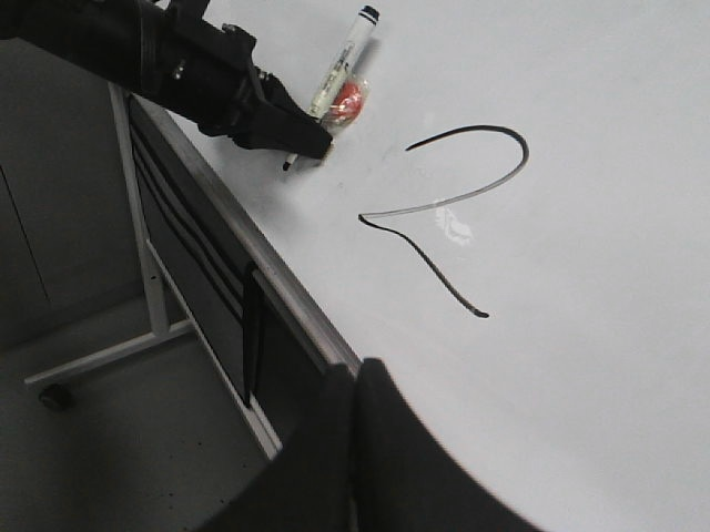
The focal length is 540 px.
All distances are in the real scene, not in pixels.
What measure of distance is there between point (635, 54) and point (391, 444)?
0.315m

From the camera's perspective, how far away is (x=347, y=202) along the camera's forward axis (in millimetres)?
418

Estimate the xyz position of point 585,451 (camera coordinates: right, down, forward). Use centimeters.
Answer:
(12.1, 10.6, 29.4)

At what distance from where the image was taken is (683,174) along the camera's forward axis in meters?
0.289

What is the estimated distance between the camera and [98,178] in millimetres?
1060

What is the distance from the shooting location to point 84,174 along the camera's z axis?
3.407 feet

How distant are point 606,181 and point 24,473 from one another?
1247 mm

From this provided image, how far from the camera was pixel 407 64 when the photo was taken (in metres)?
0.408

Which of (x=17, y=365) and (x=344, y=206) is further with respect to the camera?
(x=17, y=365)

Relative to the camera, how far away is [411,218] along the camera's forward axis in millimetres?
383

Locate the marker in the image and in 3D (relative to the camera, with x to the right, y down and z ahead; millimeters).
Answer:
[338, 72], at (-16, -140, 420)

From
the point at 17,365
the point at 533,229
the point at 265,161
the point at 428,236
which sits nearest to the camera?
the point at 533,229

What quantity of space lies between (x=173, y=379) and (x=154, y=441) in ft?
0.468

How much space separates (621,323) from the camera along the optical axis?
0.294 m

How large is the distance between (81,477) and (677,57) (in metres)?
1.238

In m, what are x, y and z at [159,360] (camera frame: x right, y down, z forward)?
(-0.472, 0.251, 1.288)

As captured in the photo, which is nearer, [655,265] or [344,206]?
[655,265]

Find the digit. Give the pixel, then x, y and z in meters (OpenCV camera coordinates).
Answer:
(466, 130), at (0.073, -0.084, 0.370)

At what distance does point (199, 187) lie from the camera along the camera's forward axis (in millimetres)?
512
